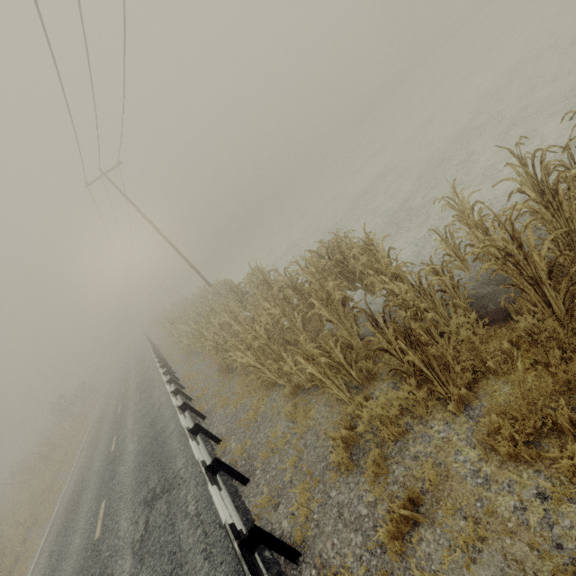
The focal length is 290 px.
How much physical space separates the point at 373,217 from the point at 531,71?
877 centimetres

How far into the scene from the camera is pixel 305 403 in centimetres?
625

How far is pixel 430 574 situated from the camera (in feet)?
9.50

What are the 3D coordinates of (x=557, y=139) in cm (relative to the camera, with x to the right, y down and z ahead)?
(686, -379, 733)

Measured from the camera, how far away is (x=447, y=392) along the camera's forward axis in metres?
4.01

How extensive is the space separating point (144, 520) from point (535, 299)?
9388 mm

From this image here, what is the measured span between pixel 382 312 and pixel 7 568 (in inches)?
748

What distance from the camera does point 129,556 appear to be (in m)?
6.44

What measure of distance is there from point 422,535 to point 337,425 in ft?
6.91

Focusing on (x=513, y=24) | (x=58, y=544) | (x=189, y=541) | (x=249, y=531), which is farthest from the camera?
(x=513, y=24)

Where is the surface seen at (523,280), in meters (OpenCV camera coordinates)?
(3.02, -0.10, 3.70)

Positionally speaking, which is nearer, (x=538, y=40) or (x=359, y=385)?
(x=359, y=385)

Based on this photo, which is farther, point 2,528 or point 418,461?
point 2,528

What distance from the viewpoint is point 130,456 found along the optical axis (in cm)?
1109

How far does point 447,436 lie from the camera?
3785 mm

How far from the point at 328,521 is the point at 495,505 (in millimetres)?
2197

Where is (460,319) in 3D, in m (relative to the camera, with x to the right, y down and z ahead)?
(2.77, 0.50, 4.63)

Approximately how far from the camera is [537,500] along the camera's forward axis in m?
2.79

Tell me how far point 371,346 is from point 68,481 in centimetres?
1903

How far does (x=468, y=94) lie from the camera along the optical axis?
16.6 meters

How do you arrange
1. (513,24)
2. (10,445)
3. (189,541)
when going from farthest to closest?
1. (10,445)
2. (513,24)
3. (189,541)

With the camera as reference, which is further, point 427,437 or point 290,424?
point 290,424
